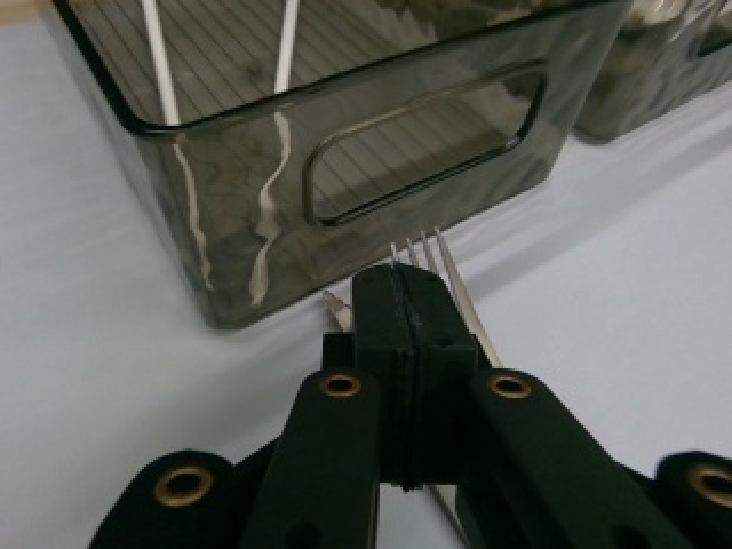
<question>How far off is the point at (204, 122) from whoever took this picture in cm? Just the number.</question>
<answer>10.0</answer>
<question>How far off is the point at (126, 184) from whoever took this picture in cm? Just the number.</question>
<answer>19.7</answer>
<question>How far off is the point at (17, 147) from whoever took this picture in cm? Just the number.</question>
<answer>20.6</answer>
<question>How far off is the point at (675, 83) from whoever took this picture in cm? Just the number.</question>
<answer>21.8</answer>
<question>How far off is the point at (174, 99) from whoever took this picture in cm? Just the number.</question>
<answer>22.9</answer>
